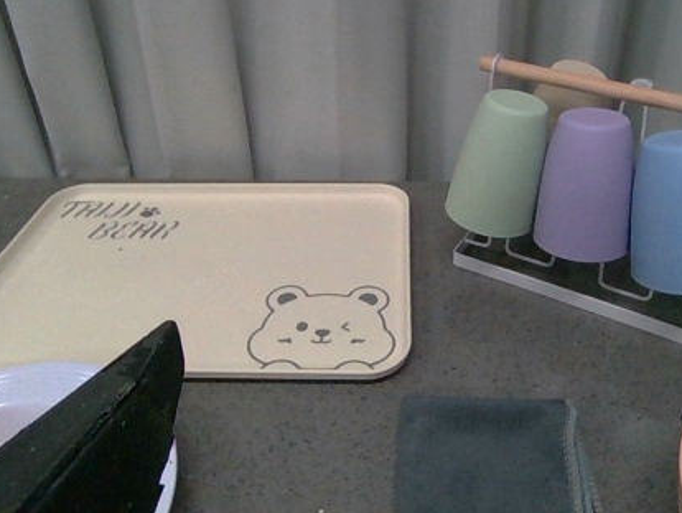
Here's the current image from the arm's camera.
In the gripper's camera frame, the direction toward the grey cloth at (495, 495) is down.
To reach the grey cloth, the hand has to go right.
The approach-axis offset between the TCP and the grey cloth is 7 inches.
